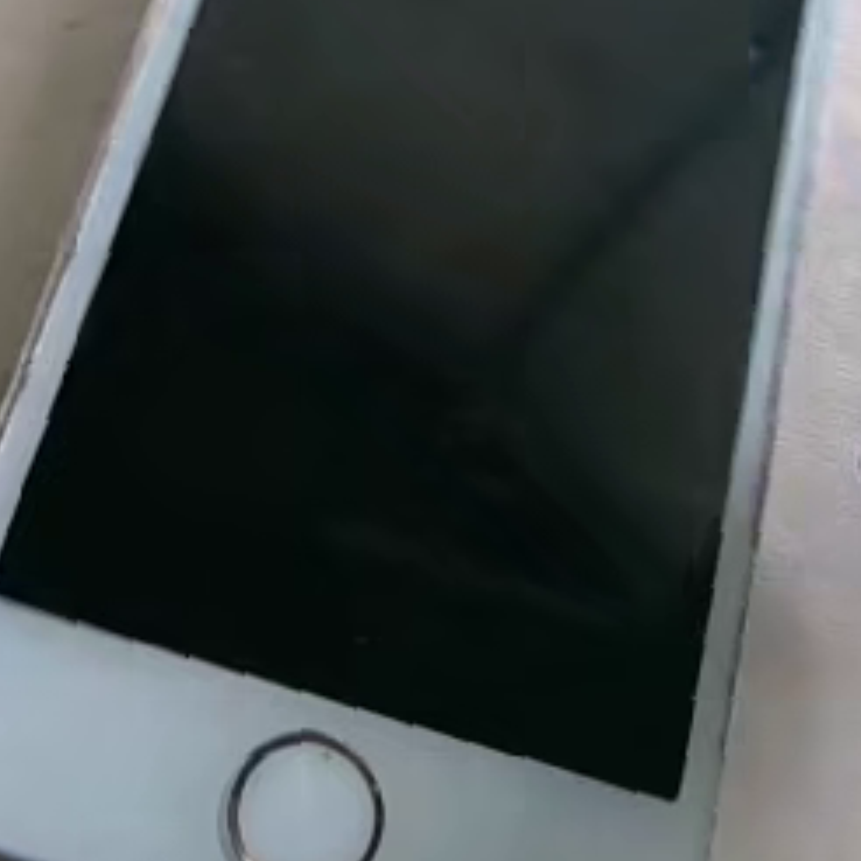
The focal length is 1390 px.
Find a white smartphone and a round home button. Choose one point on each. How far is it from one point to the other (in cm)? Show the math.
White smartphone: pixel (337, 631), depth ≈ 9.3 cm
Round home button: pixel (306, 817), depth ≈ 8.8 cm
Gap across the image ≈ 1.1 cm
Depth gap = 9.3 - 8.8 = 0.5 cm
Total distance = √(gap across the image² + depth gap²) = √(1.1² + 0.5²) = 1.2 cm
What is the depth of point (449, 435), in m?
0.10
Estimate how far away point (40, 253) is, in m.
0.11
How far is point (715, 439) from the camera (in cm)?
10.3
